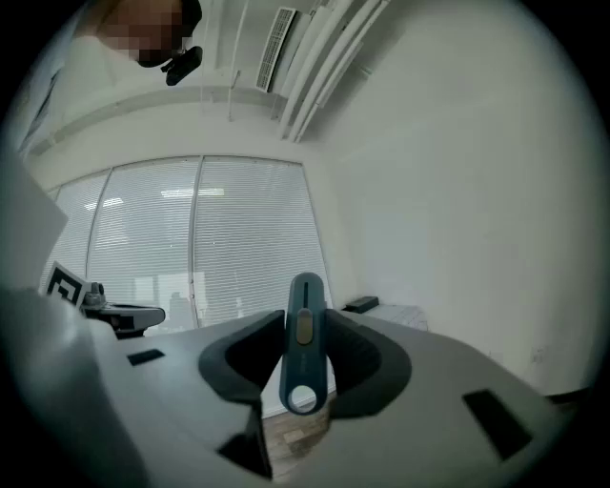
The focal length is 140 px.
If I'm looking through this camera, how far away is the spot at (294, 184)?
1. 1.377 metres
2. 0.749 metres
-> 1.
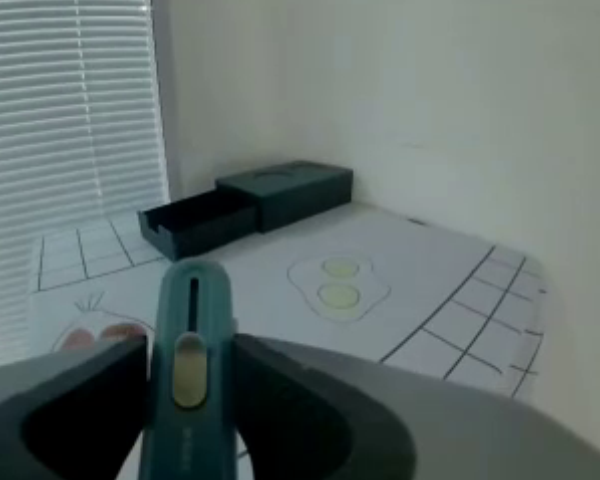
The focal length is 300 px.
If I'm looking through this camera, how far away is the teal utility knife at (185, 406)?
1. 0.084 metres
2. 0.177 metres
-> 1.
